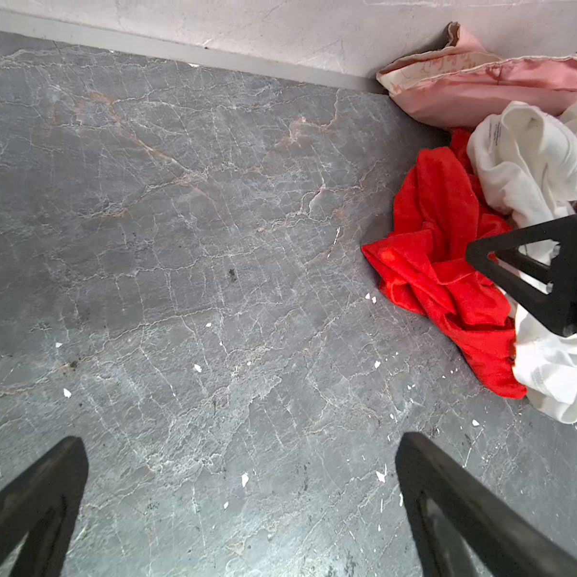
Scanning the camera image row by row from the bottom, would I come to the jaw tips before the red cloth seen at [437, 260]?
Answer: yes
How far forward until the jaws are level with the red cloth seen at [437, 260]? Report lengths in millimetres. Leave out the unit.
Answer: 191
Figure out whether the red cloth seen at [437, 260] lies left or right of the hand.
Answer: right
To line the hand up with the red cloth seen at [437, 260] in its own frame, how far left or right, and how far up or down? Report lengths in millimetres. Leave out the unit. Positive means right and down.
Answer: (170, 27)
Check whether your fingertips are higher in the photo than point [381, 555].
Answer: yes
